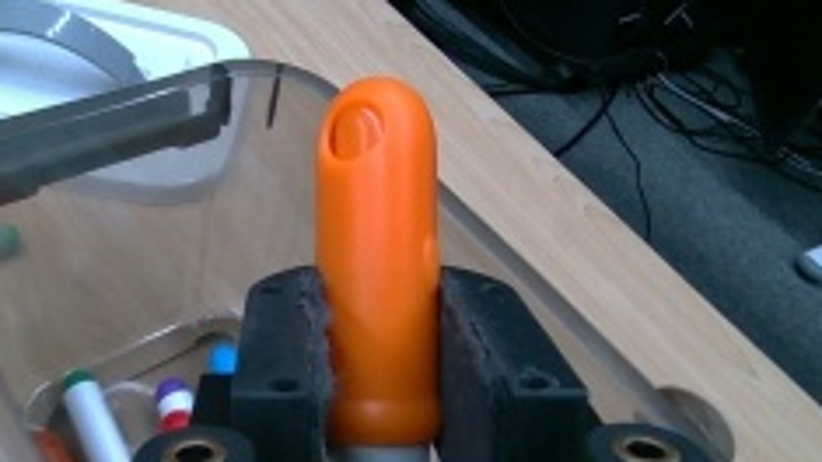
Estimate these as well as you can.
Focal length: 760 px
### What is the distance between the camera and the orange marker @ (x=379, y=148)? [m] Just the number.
0.108

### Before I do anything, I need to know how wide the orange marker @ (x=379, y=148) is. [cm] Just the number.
1.8

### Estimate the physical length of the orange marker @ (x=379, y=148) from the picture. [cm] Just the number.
5.4

